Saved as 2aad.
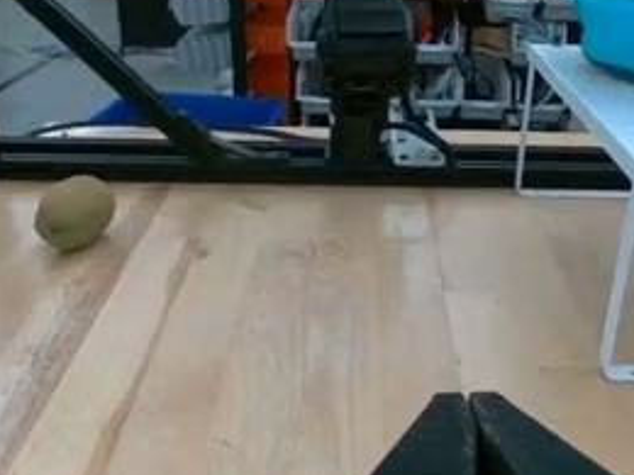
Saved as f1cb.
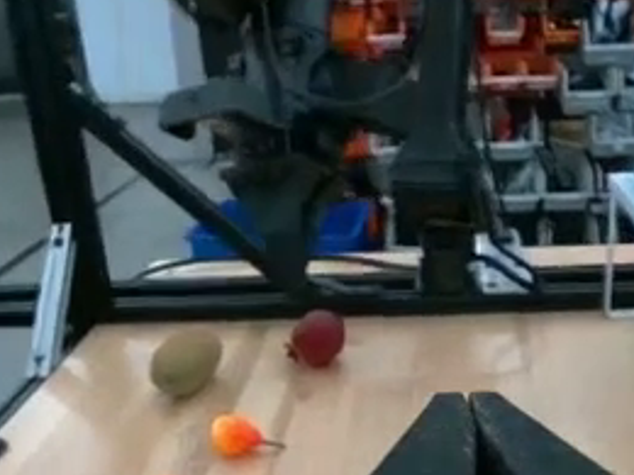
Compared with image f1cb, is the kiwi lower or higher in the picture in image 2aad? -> higher
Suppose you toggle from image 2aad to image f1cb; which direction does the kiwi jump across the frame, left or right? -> right
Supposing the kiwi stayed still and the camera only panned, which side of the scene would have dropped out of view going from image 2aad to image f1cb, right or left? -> right
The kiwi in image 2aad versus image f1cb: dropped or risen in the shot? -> risen
